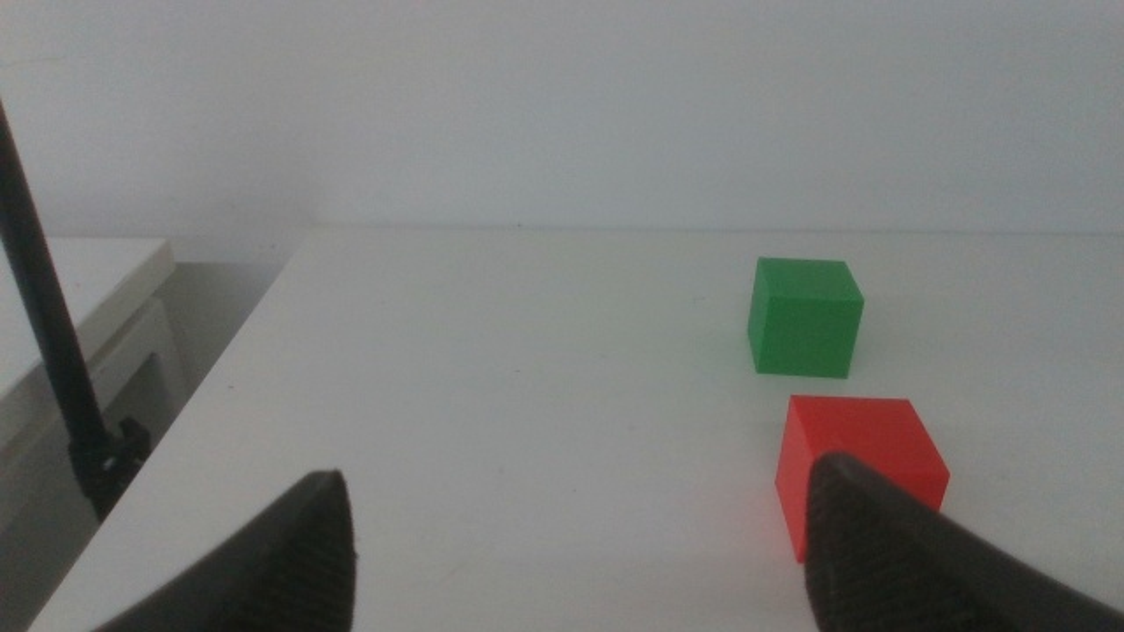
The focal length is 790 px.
the green cube at 806,316 est. width: 6 cm
the dark pole at 51,316 observed depth: 43 cm
camera-to-red cube at 868,427 distance: 32 cm
the green cube at 806,316 distance from lens: 44 cm
